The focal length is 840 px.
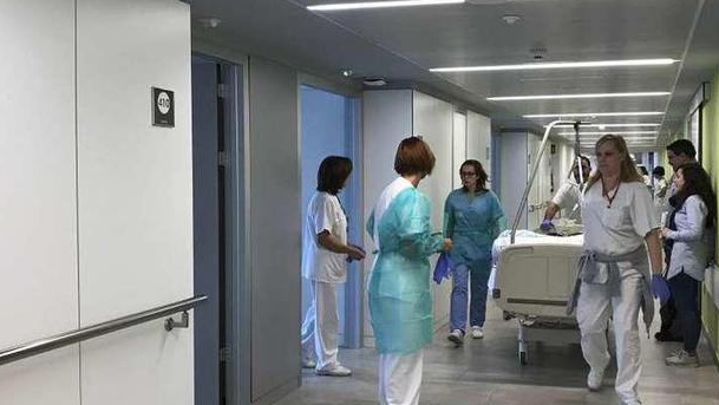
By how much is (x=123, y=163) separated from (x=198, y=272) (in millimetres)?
1890

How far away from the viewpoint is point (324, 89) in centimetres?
591

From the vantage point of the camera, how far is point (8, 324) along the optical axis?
2.45 m

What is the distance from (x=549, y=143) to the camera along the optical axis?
51.8ft

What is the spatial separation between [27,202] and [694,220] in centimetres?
415

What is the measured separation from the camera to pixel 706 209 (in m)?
5.29

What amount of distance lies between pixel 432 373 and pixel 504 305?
27.7 inches

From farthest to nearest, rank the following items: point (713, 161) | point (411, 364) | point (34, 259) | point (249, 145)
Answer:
1. point (713, 161)
2. point (249, 145)
3. point (411, 364)
4. point (34, 259)

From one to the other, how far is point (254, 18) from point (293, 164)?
1.50 meters

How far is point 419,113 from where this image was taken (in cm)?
675

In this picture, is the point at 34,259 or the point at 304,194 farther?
the point at 304,194

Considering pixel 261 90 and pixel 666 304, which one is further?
pixel 666 304

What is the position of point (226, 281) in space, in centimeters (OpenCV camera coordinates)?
(-74, 44, 473)

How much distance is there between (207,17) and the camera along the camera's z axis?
3.96 metres

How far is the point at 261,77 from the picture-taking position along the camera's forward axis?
4.90m

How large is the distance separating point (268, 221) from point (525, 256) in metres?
1.74

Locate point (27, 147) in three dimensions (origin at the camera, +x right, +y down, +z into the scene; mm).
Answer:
(-964, -162, 2523)

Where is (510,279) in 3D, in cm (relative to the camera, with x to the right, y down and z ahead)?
(101, 51, 555)

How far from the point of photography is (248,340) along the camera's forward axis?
479 cm

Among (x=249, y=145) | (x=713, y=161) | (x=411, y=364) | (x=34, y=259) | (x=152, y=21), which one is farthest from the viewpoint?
(x=713, y=161)

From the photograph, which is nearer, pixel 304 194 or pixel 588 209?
pixel 588 209

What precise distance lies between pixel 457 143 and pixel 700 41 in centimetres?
377

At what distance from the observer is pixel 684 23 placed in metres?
4.08
